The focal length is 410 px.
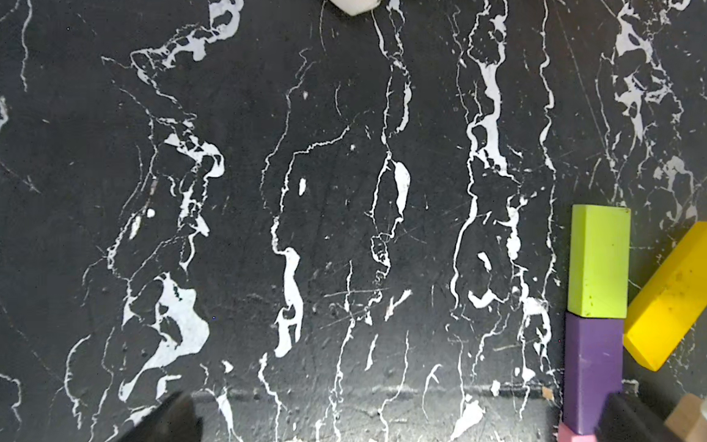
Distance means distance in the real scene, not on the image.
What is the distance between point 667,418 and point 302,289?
0.23 metres

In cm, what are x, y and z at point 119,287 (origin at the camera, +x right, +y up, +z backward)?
(-11.2, -2.9, -22.1)

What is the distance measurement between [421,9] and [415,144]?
0.07 metres

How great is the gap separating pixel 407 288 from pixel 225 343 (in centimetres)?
9.7

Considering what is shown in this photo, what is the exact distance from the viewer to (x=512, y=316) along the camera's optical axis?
0.775 ft

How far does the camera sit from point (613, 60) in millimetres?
236

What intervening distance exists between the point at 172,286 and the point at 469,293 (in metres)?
0.16

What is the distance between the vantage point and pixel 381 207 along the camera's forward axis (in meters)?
0.23

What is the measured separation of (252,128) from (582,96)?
0.647ft

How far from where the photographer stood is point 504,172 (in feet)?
0.77

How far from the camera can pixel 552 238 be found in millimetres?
237

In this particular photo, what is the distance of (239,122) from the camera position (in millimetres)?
222

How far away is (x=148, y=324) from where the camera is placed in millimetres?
222

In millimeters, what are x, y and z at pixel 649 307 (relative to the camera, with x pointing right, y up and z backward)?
(177, -48, -228)

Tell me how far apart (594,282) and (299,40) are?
210 mm

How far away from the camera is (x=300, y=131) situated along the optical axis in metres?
0.22

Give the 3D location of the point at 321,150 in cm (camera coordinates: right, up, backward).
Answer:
(-1.6, 3.7, -22.5)

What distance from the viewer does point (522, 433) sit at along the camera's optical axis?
9.38 inches
